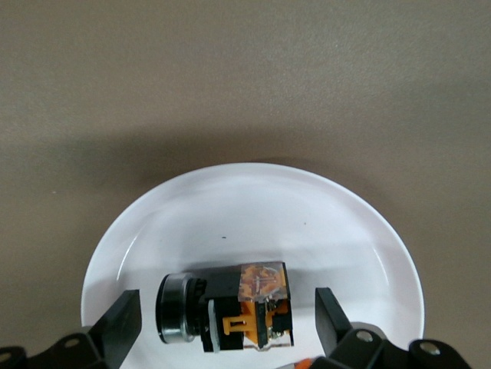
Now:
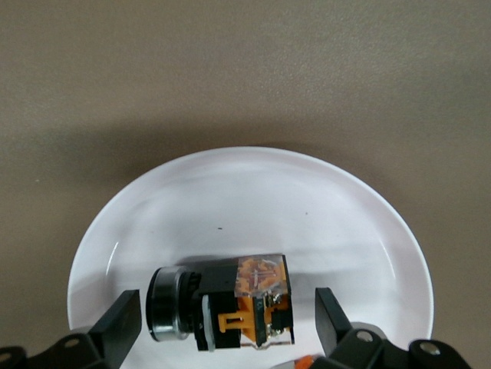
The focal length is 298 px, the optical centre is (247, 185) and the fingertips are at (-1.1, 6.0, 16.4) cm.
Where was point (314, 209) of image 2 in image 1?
[311, 219]
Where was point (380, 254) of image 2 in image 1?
[373, 261]
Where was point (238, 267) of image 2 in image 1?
[241, 273]
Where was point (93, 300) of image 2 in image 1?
[105, 304]
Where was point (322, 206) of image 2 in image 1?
[319, 216]
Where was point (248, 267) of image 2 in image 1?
[250, 273]
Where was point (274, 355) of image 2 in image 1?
[274, 357]
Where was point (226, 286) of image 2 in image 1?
[230, 291]
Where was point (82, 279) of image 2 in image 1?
[95, 285]
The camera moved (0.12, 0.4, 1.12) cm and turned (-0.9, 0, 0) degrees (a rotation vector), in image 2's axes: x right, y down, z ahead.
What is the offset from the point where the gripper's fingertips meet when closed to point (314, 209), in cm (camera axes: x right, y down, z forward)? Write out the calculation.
Same point in image 1: (311, 219)
Lens distortion: small
Without the rotation = (311, 219) rotated by (0.9, 0, 0) degrees = (311, 214)
Disparity in y = 214 - 209 = 5 px, too small to triangulate
Depth ~ 14.7 cm
Right of the camera = (x - centre x) * depth / focal length = (314 - 247) * 14.7 / 298 = 3.3 cm
Down from the camera = (y - centre y) * depth / focal length = (209 - 185) * 14.7 / 298 = 1.2 cm
From the fingertips = (right, down, depth) - fingertips = (3.3, 1.2, 14.7) - (-1.1, 6.0, 16.4) = (4.4, -4.8, -1.7) cm
Between the fingers? no
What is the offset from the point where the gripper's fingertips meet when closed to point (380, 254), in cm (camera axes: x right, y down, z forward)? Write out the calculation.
Same point in image 1: (373, 261)
Lens distortion: small
Without the rotation = (373, 261) rotated by (0.9, 0, 0) degrees = (373, 256)
Disparity in x = 373 - 380 = -7 px, too small to triangulate
Depth ~ 15.2 cm
Right of the camera = (x - centre x) * depth / focal length = (380 - 247) * 15.2 / 298 = 6.8 cm
Down from the camera = (y - centre y) * depth / focal length = (254 - 185) * 15.2 / 298 = 3.5 cm
From the fingertips = (right, down, depth) - fingertips = (6.8, 3.5, 15.2) - (-1.1, 6.0, 16.4) = (7.9, -2.5, -1.2) cm
Between the fingers? no
